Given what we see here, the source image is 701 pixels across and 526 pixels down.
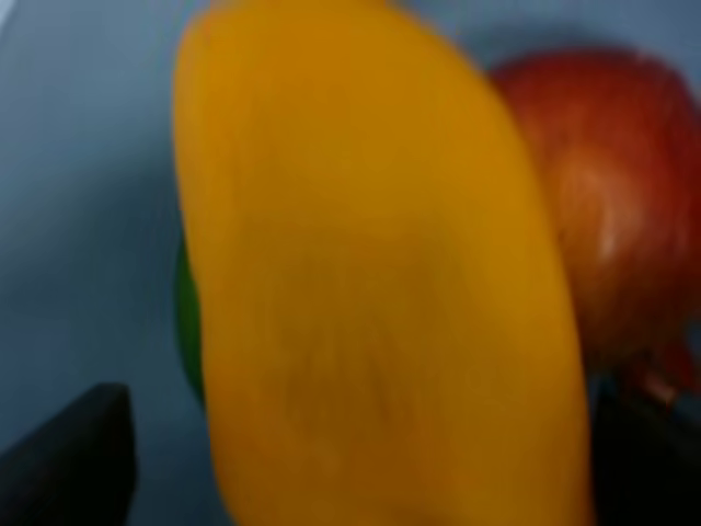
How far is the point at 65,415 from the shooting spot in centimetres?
10.2

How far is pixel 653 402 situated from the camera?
0.354ft

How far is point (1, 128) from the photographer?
19.3 cm

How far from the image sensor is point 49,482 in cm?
9.1

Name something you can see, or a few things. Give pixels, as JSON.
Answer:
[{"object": "pomegranate", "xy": [613, 209]}]

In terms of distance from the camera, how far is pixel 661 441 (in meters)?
0.101

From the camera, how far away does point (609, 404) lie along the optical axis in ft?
0.383
